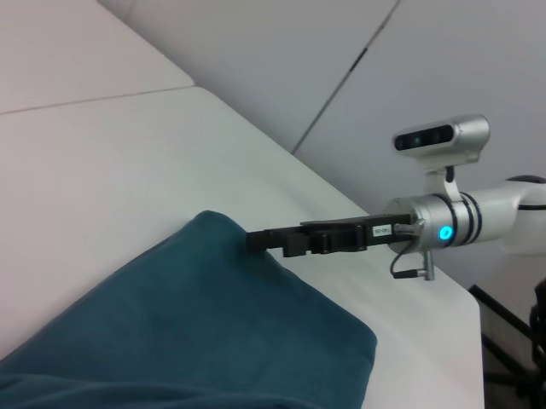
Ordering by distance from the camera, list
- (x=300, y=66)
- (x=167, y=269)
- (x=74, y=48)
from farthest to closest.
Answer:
(x=300, y=66) → (x=74, y=48) → (x=167, y=269)

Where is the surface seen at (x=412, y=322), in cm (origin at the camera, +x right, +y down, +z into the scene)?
(18.5, 14.6, 66.5)

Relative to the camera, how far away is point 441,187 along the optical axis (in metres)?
0.467

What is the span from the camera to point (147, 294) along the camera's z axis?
1.423ft

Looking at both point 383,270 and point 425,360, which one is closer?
point 425,360

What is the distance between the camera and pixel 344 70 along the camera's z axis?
859 millimetres

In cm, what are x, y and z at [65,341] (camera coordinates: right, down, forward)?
(-13.5, 8.9, 35.0)

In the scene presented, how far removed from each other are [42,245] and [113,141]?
8.43 inches

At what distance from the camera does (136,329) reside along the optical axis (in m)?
0.397

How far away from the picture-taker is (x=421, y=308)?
2.331ft

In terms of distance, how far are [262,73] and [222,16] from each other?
11.8 cm

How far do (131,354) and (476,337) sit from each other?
1.765 ft

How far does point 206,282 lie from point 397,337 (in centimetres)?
26.0

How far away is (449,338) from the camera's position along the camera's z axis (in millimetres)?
687

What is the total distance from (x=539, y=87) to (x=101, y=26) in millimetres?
688

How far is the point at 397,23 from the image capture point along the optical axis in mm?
811

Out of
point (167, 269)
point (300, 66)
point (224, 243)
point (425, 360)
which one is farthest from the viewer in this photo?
point (300, 66)

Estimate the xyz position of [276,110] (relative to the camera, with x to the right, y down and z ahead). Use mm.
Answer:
(17, -173, 918)

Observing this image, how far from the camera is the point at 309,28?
857 mm

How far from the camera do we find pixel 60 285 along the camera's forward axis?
0.396 m

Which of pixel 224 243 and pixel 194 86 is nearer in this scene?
pixel 224 243

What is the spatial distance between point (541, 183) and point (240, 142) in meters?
0.440

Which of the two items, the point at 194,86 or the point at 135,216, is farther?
the point at 194,86
